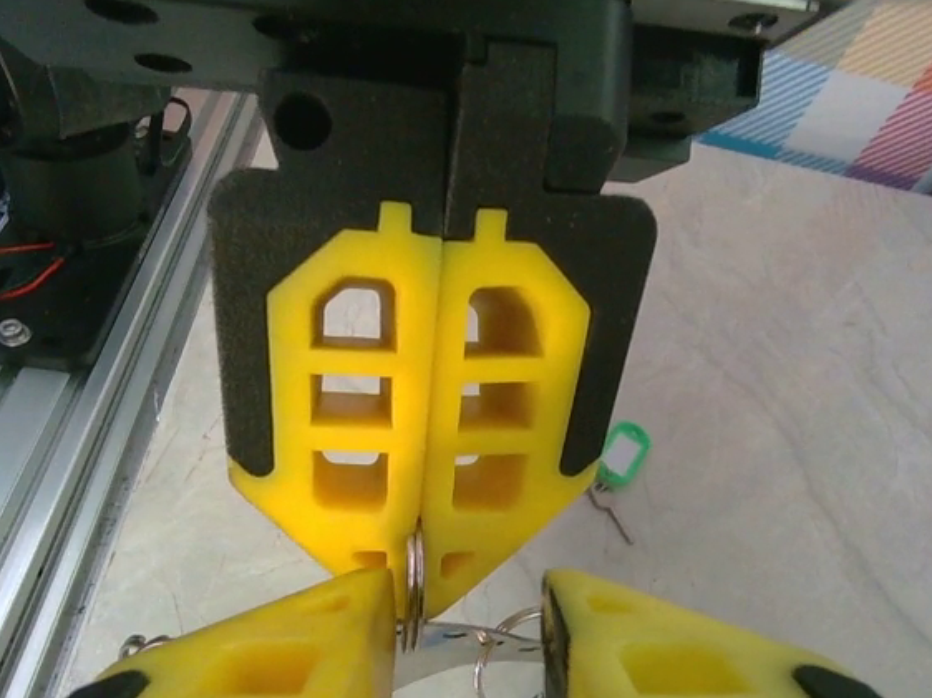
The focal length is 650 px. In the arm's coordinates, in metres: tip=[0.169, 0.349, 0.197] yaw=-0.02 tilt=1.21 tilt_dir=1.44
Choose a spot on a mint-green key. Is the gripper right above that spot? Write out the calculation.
Mint-green key: pixel (622, 453)
Where the gripper would land: (457, 623)
Offset right in the picture ≈ 0.135 m
Offset up in the picture ≈ 0.161 m
Picture right, in the arm's axes = (cos(yaw), sin(yaw)) = (cos(-0.02), sin(-0.02)) = (1.000, -0.020)
Picture up, in the arm's axes = (-sin(yaw), cos(yaw)) = (0.020, 1.000)
Move = offset right * picture right + offset up * picture up = 0.135 * (1.000, -0.020) + 0.161 * (0.020, 1.000) = (0.138, 0.158) m
Goal = tip + move = (0.169, 0.349) + (0.138, 0.158) = (0.307, 0.507) m
Length of the move = sqrt(0.138^2 + 0.158^2) = 0.210 m
Lined up (within 0.02 m)? 0.210 >= 0.02, so no
